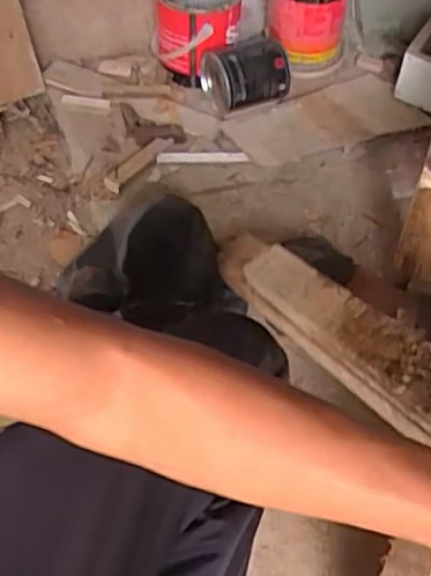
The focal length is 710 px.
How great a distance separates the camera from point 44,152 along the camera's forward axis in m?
1.200

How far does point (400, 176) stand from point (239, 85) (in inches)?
12.09

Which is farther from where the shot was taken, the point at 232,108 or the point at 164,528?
the point at 232,108

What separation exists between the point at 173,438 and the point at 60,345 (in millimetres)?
84

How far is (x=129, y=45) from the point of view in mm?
1306

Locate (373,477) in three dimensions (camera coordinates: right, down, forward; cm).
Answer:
(8.5, 10.0, 38.3)

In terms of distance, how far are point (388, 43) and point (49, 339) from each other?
1.180m

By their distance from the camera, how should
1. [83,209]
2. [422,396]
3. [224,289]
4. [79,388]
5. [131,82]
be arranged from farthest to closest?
[131,82] > [83,209] > [224,289] > [422,396] > [79,388]

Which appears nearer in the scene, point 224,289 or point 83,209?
point 224,289

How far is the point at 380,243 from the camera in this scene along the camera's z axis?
106.4cm

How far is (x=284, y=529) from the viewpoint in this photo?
2.601ft

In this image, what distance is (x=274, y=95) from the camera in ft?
3.983

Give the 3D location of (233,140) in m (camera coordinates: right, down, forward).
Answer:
(0.031, -0.246, 1.166)

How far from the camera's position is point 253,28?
151.8cm

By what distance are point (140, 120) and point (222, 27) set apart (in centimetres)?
22.3

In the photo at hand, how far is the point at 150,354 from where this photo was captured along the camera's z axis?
0.389 m

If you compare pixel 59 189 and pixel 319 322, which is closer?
pixel 319 322

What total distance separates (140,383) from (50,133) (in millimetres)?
931

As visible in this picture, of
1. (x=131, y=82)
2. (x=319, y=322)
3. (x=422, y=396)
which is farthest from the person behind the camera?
(x=131, y=82)

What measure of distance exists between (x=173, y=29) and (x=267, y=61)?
17.2 centimetres

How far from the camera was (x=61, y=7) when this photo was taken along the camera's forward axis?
123.7cm

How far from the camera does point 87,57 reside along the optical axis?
4.228 ft

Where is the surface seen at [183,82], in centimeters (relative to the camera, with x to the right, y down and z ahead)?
(-6.0, -37.6, 127.3)
